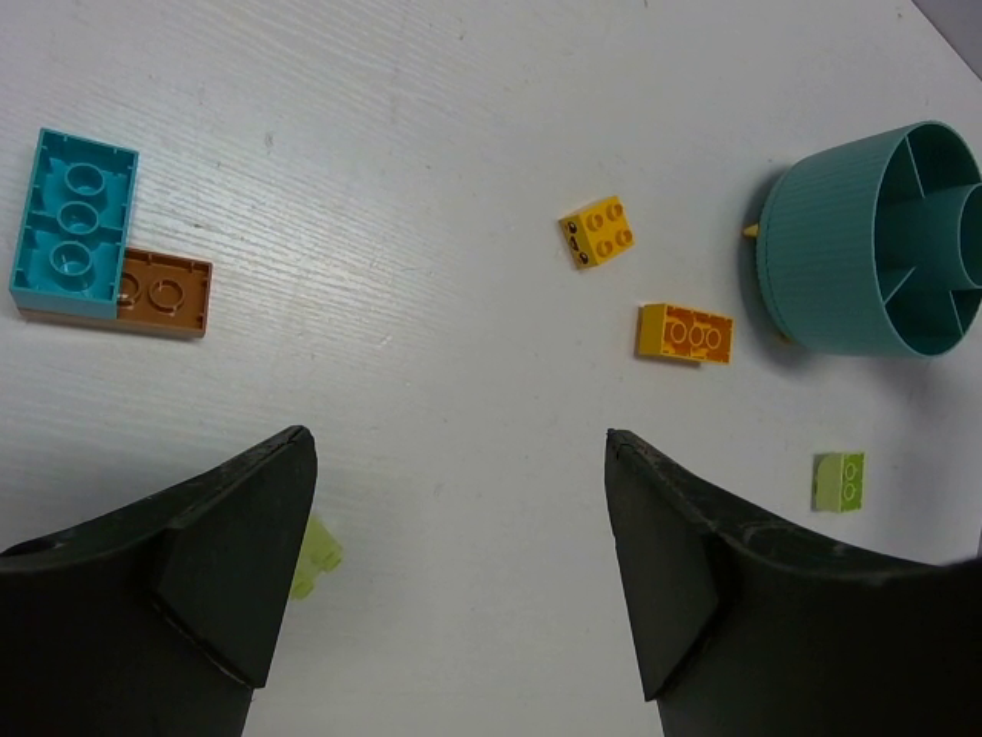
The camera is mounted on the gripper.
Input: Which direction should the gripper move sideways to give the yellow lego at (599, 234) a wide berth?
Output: left
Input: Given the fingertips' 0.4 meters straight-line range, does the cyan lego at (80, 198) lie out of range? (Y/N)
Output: N
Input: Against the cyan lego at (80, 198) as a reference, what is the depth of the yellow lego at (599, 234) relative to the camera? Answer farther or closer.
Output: farther
